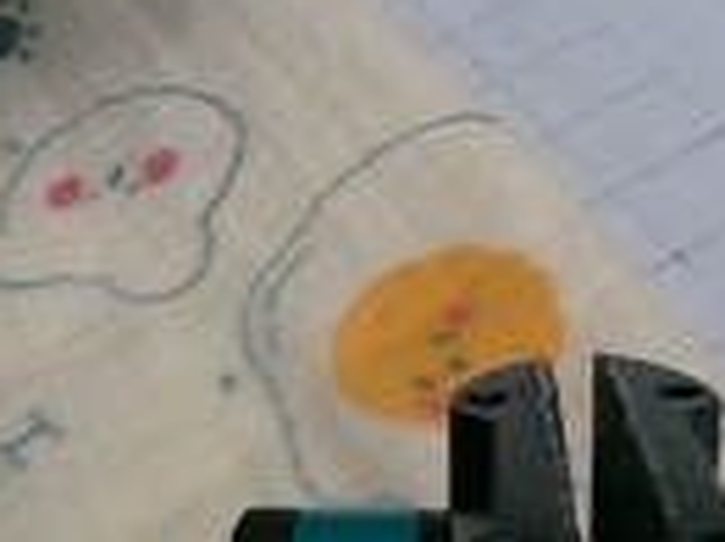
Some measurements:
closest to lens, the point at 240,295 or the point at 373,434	the point at 373,434
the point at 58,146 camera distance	0.258 m
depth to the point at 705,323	0.184 m
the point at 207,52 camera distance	0.267 m
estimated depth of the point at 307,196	0.227 m
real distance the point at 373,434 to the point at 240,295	0.042 m
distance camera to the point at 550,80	0.233 m
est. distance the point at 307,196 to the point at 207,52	0.056 m
